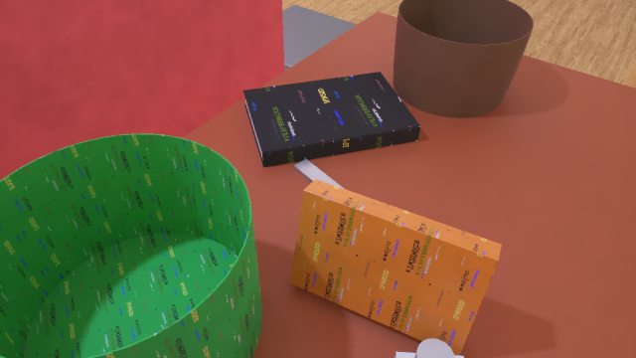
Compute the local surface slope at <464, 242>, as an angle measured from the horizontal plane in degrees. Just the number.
16
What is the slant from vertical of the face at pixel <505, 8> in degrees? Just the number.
1
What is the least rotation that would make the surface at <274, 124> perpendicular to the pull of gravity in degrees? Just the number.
0
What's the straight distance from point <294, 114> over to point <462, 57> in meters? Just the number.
0.235
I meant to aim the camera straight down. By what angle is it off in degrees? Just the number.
47
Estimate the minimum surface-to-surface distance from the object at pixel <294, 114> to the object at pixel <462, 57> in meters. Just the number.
0.017
